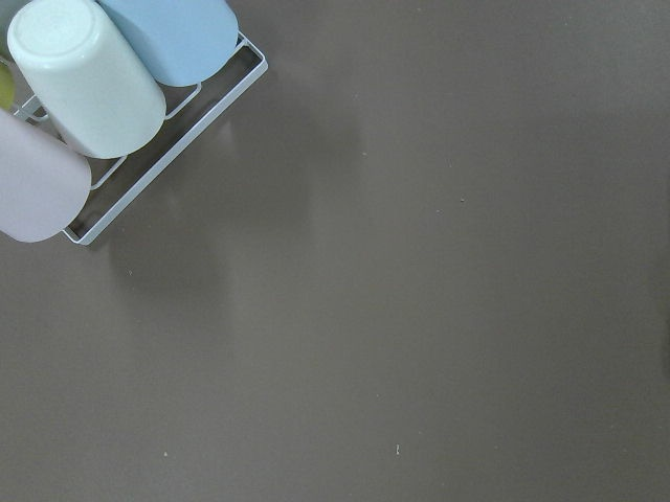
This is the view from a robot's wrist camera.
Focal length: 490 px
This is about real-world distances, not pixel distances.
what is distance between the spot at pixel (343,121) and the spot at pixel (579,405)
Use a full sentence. The direct distance between the spot at pixel (343,121) and the spot at pixel (579,405) works out to 298 millimeters.
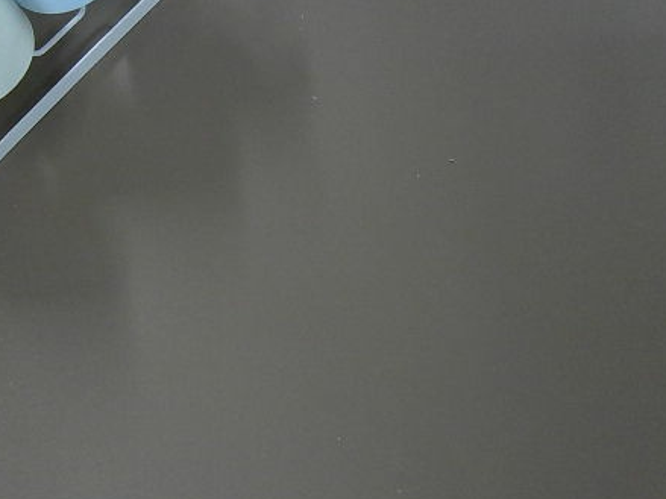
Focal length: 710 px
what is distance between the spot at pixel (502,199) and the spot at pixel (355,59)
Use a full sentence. The direct distance between the spot at pixel (502,199) and the spot at pixel (355,59) works out to 122 millimeters.
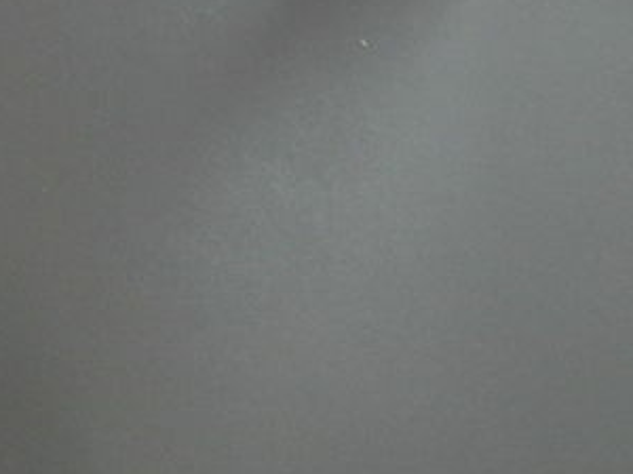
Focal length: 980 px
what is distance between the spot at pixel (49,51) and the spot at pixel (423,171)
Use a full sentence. The direct distance between the spot at pixel (49,51) and the spot at pixel (423,171) works out to 169 millimeters.
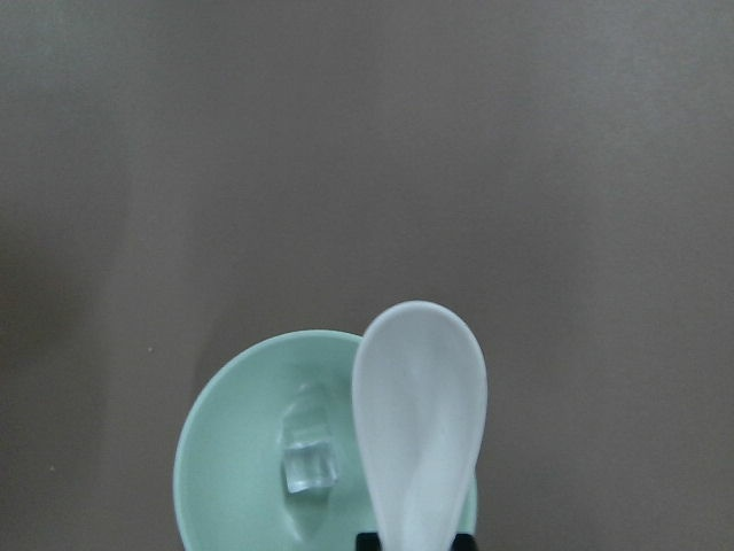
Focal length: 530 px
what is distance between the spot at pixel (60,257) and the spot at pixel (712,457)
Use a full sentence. The direct distance between the spot at pixel (60,257) and the spot at pixel (712,457) works out to 379 millimeters.
